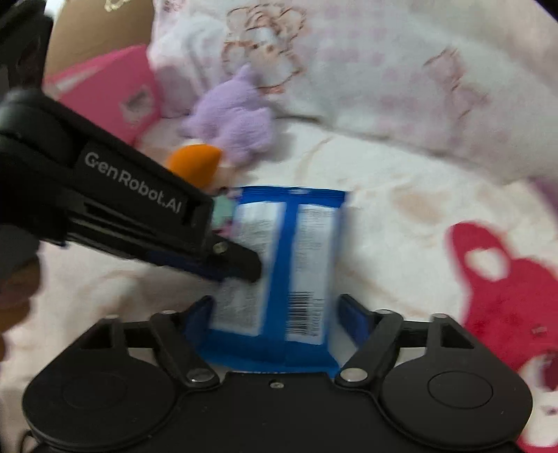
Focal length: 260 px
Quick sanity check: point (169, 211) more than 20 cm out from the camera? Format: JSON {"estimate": false}
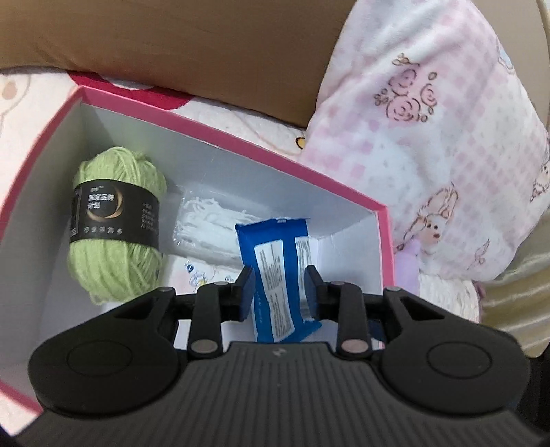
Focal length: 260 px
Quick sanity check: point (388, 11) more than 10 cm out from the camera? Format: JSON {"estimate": true}
